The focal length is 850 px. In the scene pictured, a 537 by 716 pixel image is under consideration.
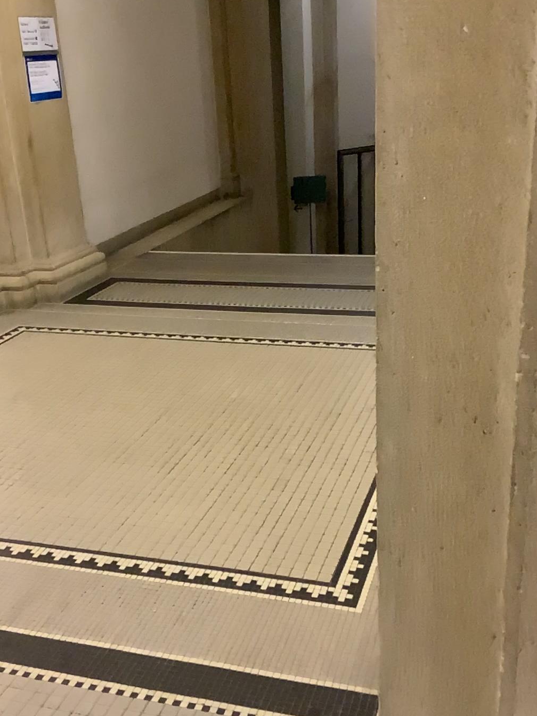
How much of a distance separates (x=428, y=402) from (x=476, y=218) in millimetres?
255

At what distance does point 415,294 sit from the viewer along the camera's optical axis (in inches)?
43.6

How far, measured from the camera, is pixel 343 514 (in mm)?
2987

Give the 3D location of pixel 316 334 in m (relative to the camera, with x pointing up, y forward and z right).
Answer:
(0.13, 4.89, 0.27)

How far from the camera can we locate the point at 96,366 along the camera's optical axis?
180 inches

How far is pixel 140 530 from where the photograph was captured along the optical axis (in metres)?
2.95

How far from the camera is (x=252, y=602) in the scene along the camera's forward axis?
2530 mm

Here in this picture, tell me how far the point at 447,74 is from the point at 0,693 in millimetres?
1930

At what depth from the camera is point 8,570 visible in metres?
2.76

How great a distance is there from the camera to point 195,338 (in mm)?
4941

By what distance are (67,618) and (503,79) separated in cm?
205

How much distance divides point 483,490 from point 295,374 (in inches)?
125

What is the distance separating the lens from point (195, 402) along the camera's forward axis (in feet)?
13.2

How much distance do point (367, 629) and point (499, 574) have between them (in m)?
1.39

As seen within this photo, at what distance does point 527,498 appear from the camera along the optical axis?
0.96m

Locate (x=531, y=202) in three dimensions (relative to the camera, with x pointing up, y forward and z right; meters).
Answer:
(0.16, 0.86, 0.26)

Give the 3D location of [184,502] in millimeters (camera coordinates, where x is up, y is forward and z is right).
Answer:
(-534, 3128, -312)
